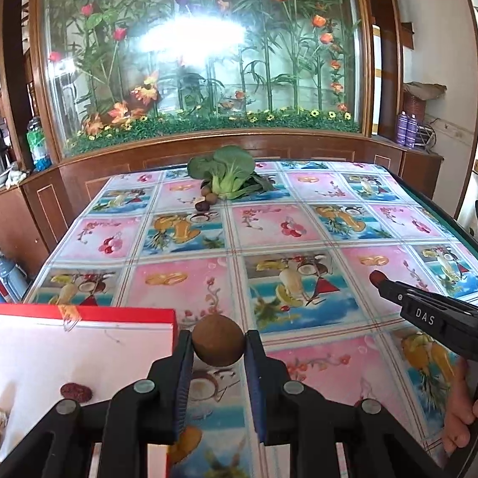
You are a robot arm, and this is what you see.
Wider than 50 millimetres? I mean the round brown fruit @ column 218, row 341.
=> Nope.
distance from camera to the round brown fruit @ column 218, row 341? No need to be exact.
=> Approximately 105 millimetres.
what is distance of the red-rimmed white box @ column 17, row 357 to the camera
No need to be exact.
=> Approximately 206 millimetres.
